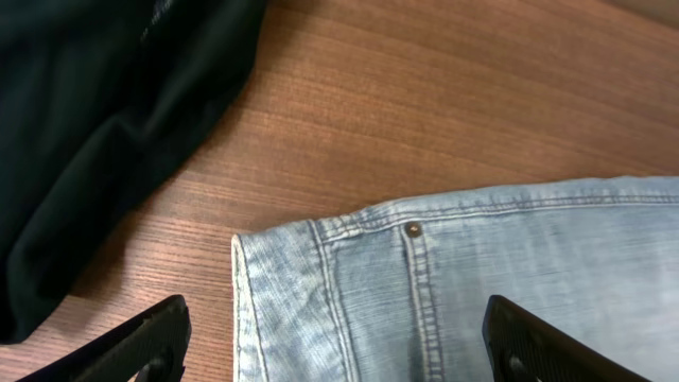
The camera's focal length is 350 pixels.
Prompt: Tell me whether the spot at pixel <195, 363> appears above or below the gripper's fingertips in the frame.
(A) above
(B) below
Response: B

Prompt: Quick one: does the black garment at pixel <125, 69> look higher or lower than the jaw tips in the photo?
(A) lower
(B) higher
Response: B

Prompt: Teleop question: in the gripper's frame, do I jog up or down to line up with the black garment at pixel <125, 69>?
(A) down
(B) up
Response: B

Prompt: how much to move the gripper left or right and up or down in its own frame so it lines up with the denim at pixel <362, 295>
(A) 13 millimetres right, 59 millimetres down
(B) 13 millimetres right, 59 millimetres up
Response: A

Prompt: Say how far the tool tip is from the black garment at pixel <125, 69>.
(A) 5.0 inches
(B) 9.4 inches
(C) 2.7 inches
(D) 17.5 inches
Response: A

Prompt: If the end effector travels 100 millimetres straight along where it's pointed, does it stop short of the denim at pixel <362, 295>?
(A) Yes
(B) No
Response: B

